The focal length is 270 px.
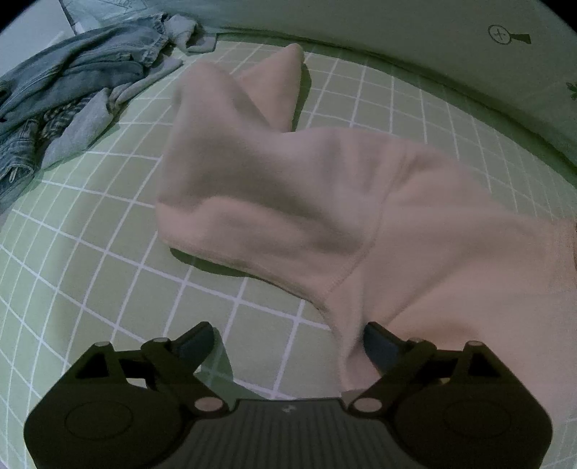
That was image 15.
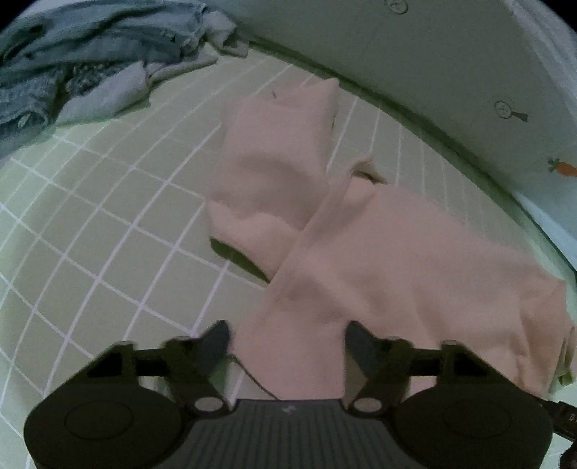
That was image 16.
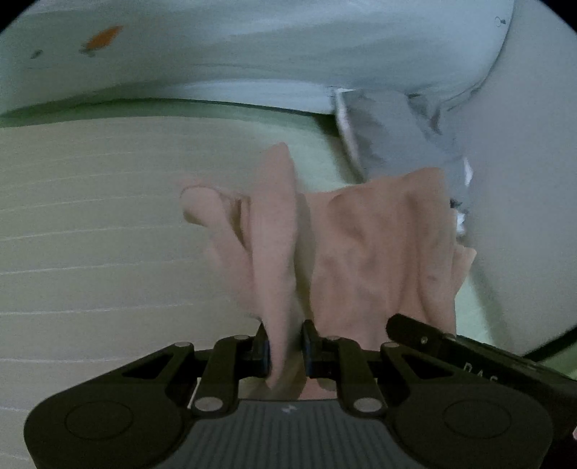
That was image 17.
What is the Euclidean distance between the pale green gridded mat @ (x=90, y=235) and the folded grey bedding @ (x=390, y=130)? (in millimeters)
440 millimeters
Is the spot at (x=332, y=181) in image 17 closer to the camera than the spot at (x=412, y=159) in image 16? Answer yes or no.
no
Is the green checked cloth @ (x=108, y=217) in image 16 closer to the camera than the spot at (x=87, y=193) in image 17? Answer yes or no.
yes
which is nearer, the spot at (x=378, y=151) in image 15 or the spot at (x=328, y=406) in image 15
the spot at (x=328, y=406) in image 15
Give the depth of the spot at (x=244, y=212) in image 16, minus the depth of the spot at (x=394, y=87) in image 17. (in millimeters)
-246 millimeters
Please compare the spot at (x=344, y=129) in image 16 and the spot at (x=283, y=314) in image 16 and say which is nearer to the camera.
the spot at (x=283, y=314) in image 16
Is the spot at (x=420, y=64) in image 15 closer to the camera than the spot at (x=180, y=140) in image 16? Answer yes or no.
no
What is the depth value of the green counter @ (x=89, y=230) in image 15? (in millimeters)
181 millimeters
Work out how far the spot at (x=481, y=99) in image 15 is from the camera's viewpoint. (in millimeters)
250 millimeters
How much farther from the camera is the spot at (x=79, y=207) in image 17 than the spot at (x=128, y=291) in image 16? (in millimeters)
55 millimeters
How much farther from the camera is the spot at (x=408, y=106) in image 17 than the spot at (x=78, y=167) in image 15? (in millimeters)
193 millimeters
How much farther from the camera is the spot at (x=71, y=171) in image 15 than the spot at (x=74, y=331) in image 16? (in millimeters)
80 millimeters
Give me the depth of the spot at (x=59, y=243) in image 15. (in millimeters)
178 millimeters
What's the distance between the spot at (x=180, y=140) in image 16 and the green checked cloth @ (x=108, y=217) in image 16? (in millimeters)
97 millimeters
